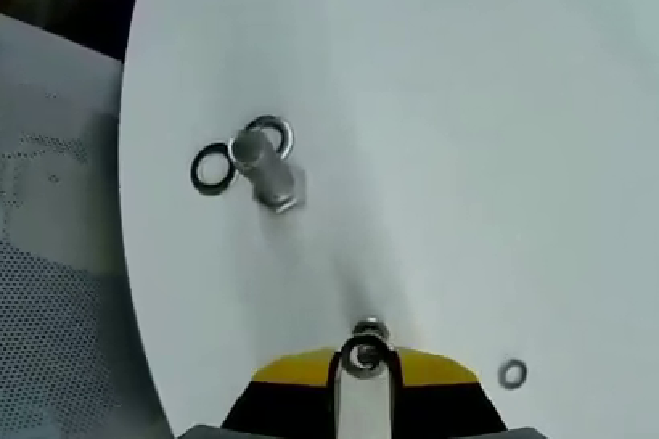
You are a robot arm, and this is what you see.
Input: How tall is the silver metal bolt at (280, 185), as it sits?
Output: 6.9 centimetres.
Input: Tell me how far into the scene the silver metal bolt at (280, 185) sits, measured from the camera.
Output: 17.4 centimetres.
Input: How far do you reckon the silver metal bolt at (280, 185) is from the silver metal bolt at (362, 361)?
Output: 9.7 centimetres.
